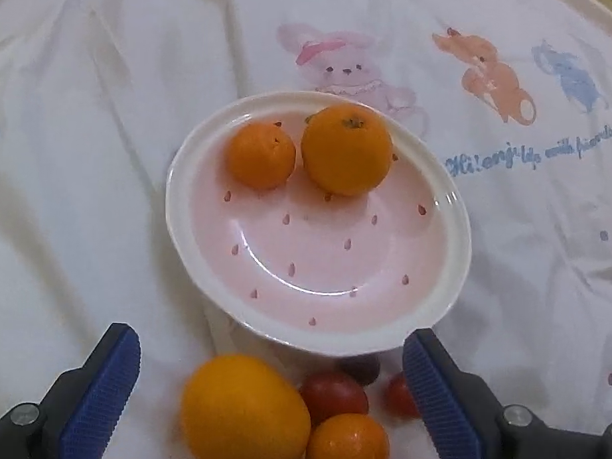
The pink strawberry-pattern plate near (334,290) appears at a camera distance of 0.24 m.
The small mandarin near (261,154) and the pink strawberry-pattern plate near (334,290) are 0.10 m apart.
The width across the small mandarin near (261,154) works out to 0.05 m.
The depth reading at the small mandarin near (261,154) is 0.25 m.
